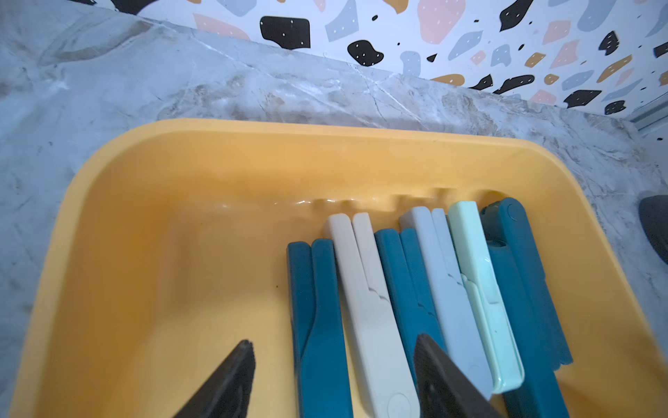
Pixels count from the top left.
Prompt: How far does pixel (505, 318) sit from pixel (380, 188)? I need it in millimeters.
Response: approximately 135 mm

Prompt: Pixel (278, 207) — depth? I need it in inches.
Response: approximately 7.3 in

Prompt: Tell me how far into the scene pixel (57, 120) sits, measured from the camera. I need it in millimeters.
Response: approximately 173 mm

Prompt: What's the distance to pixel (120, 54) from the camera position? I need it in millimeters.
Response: approximately 203 mm

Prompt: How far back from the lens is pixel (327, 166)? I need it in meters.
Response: approximately 0.171 m

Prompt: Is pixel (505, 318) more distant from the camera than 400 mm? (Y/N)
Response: N

